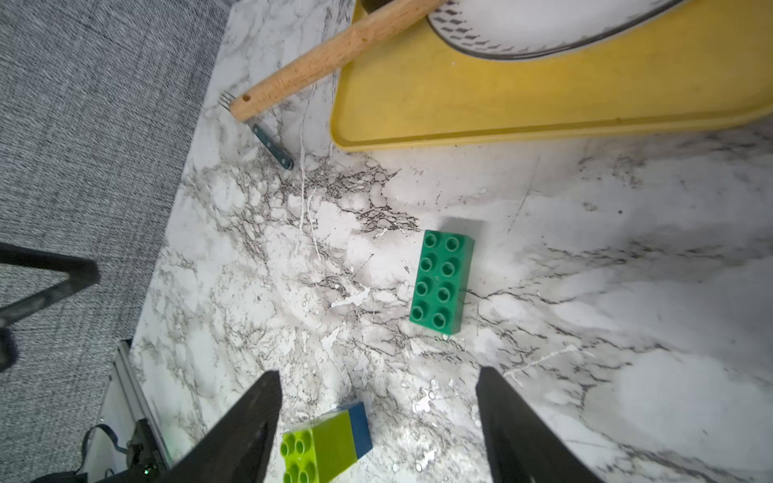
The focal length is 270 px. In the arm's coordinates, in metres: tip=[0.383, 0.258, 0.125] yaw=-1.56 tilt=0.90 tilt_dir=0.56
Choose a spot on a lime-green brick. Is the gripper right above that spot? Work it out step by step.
Lime-green brick: at (318, 451)
Where the gripper would land: (470, 352)
Gap right in the picture ≈ -0.089 m
Gap up in the picture ≈ -0.058 m
Picture right, in the arm's axes = (cos(yaw), sin(yaw)) = (cos(-1.56), sin(-1.56)) = (0.011, -1.000)
Picture up, in the arm's axes = (-sin(yaw), cos(yaw)) = (1.000, 0.011)
Move = gap right × picture right + gap up × picture up = -0.089 × (0.011, -1.000) + (-0.058) × (1.000, 0.011) = (-0.059, 0.088) m
Target = tip + move = (0.383, 0.258) + (-0.059, 0.088) = (0.324, 0.346) m
Distance to move = √((-0.059)² + 0.088²) = 0.106 m
Lined up (within 0.02 m)? 0.106 ≥ 0.02, so no
